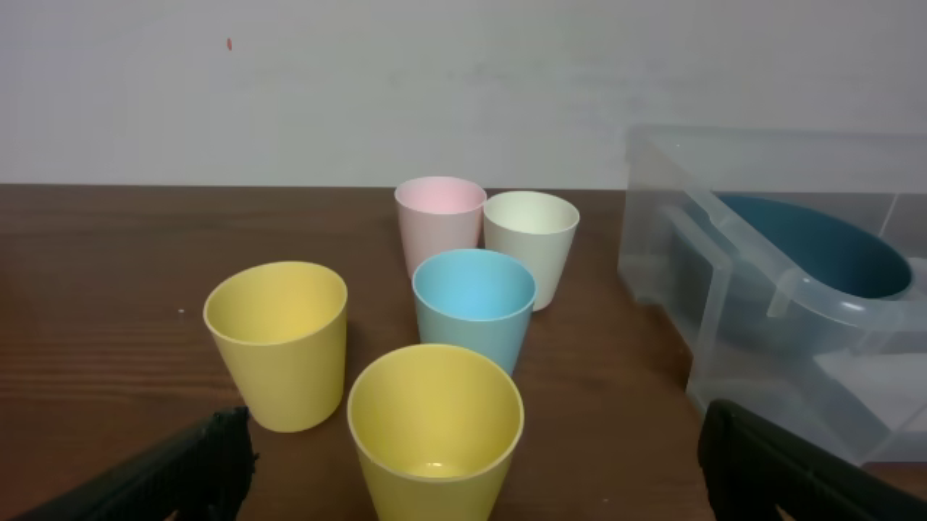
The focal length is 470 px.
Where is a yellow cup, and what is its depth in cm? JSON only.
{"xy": [275, 311], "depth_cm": 29.3}
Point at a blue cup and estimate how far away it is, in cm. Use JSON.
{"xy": [474, 288], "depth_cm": 32.2}
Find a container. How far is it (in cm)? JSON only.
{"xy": [803, 352], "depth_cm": 24.4}
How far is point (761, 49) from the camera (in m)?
0.533
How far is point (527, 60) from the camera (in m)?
0.525
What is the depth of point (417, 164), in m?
0.584
